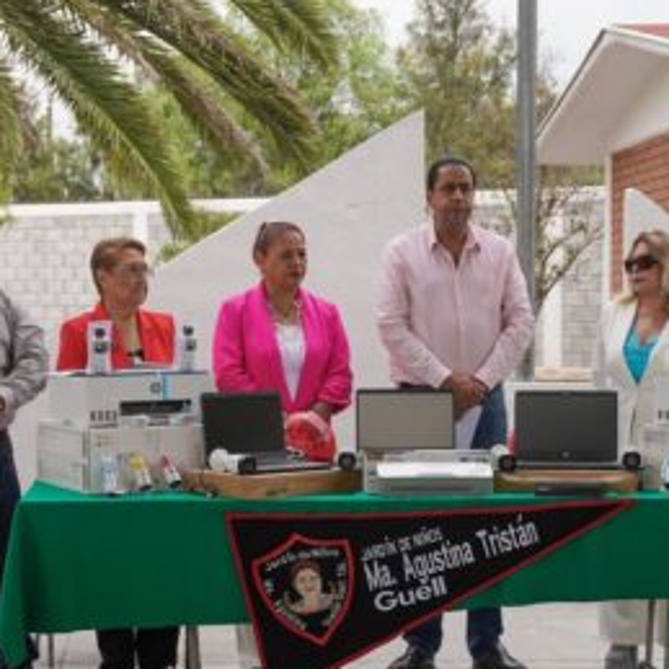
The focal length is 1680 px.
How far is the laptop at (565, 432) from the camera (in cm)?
535.5
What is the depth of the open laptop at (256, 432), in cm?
534.4
